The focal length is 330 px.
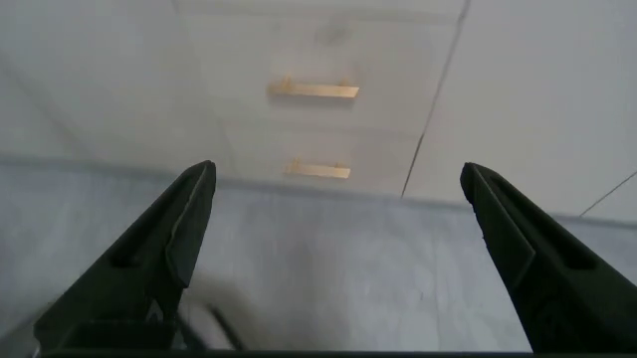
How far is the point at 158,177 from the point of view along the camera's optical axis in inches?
35.66

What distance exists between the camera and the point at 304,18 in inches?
18.59

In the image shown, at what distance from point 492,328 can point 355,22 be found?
67.3 centimetres

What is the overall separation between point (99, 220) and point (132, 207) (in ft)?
0.28

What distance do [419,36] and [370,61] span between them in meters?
0.08

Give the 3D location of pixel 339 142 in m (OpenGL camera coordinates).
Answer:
(0.046, 0.074, -0.699)

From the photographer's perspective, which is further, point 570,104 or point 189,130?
point 189,130

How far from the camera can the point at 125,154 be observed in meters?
0.87

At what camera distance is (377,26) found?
0.47 metres

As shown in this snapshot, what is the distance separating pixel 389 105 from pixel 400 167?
0.19m

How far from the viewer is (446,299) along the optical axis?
727 millimetres

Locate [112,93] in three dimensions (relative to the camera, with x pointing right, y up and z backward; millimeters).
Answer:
(-427, 173, -672)

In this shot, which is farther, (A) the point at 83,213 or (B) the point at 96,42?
(A) the point at 83,213

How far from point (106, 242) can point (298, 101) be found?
0.61 meters

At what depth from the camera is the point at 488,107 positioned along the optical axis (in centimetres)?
56.5

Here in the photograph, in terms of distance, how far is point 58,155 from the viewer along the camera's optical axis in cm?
94.2

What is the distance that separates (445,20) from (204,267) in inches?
27.15

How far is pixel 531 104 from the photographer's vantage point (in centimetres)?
54.6

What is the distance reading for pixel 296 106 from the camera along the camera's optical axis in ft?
2.07

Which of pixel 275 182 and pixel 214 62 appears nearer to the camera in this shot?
pixel 214 62

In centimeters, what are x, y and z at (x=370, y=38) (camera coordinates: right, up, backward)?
(7.8, 20.8, -48.6)
